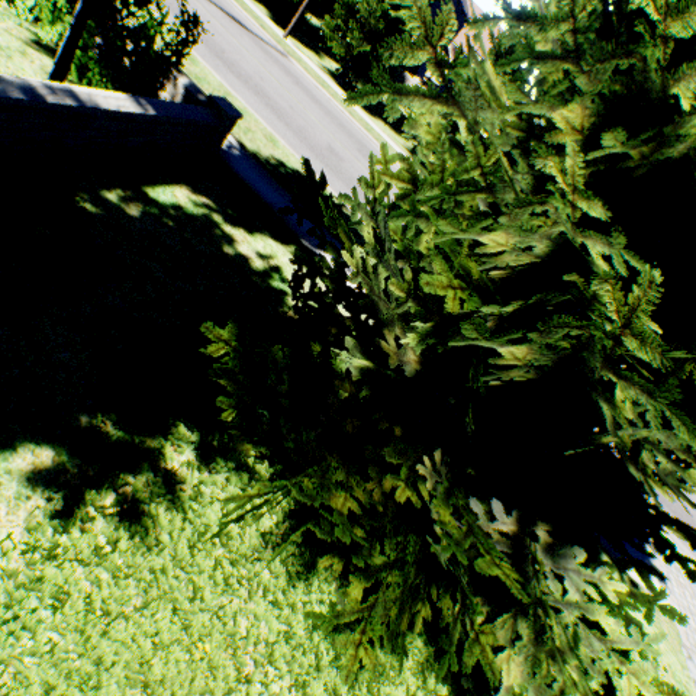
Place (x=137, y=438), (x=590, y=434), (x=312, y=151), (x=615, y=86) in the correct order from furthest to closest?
(x=312, y=151) → (x=137, y=438) → (x=590, y=434) → (x=615, y=86)

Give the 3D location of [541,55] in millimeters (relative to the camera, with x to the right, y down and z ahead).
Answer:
(975, -1481, 2227)

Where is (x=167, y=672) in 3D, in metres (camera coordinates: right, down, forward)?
(-1.08, 1.90, 2.93)

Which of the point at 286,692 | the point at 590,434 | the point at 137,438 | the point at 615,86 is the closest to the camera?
the point at 615,86

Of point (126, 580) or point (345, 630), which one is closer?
point (126, 580)

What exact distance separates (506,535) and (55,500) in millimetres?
3250

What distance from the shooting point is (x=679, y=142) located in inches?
77.6

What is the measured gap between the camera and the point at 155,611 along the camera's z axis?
3.10m

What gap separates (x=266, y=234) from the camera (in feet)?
24.0

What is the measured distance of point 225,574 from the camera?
3.55 m

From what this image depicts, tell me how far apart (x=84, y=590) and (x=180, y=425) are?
1.38 m

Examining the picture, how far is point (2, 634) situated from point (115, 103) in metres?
5.12

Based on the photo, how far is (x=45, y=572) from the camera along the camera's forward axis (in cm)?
283

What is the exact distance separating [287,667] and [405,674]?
118cm

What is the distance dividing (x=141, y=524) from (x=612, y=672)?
10.1 ft

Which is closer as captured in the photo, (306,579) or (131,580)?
(131,580)

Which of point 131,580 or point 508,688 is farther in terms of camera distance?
point 131,580

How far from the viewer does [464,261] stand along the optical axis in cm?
280

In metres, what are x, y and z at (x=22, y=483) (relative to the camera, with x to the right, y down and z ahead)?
(-2.10, 0.85, 3.04)

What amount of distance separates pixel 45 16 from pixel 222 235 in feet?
12.3

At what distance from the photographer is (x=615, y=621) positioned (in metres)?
3.07

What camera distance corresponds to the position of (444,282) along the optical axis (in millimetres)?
2511

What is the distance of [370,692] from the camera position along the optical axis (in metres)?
3.79
